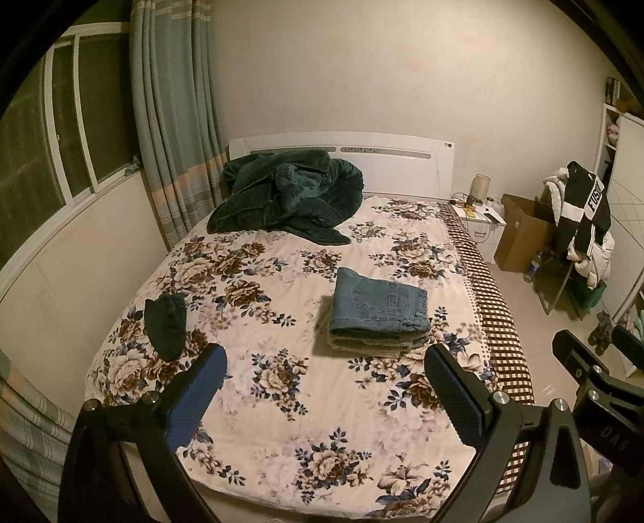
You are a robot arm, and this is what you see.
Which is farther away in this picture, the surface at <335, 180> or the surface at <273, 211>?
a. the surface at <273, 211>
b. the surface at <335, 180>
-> b.
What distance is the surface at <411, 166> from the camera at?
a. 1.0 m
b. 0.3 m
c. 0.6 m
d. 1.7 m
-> d.
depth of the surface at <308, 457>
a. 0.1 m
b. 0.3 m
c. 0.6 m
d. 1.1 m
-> c.
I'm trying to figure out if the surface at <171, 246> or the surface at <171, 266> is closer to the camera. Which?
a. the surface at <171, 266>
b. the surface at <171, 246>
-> a.
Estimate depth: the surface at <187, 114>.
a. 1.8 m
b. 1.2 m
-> b.
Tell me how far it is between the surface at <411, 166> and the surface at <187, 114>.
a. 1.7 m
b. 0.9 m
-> a.
